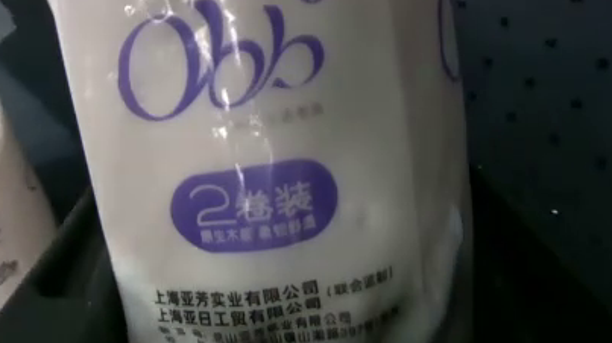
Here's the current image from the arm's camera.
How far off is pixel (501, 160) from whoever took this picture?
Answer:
13.0 inches
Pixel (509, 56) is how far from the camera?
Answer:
11.5 inches
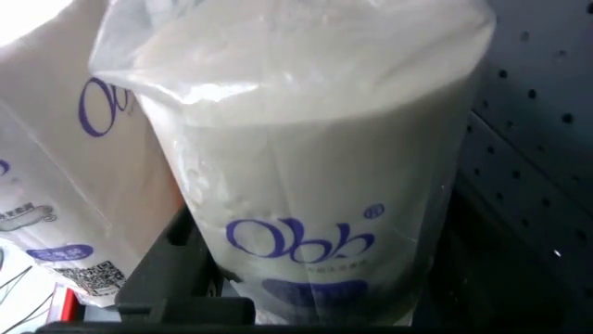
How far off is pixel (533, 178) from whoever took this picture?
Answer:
8.4 inches
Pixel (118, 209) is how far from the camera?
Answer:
5.6 inches
